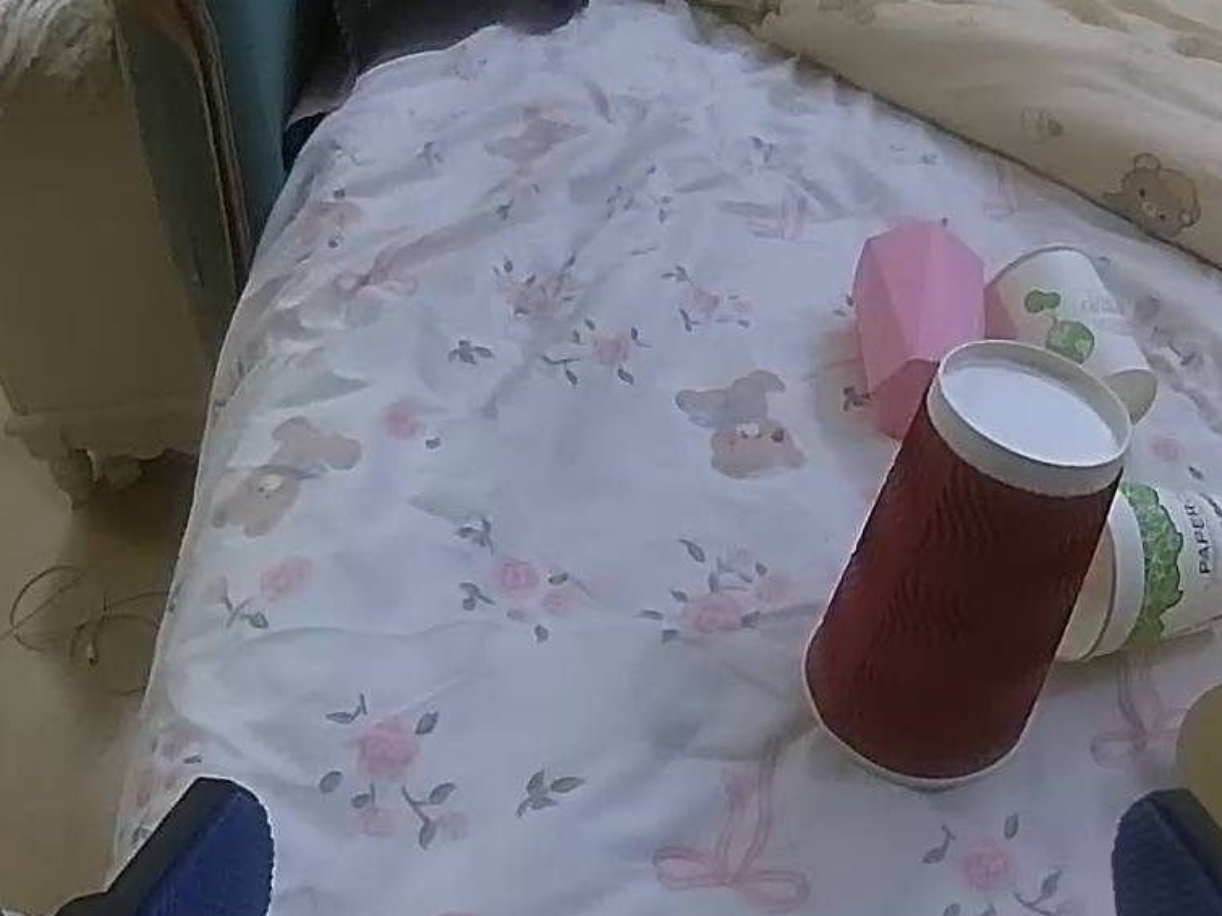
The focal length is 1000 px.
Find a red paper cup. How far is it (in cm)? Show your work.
Pixel: (947, 612)
Edges: (868, 519), (1070, 610)
Size in pixels = sqrt((1070 - 868)^2 + (610 - 519)^2) = 222 px
Real size ≈ 6.6 cm
Distance from the camera = focal length * real size / size in pixels = 1000 * 6.6 / 222 = 29.7 cm
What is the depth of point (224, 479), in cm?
38.4
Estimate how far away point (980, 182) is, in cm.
62.4
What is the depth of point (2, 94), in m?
0.60
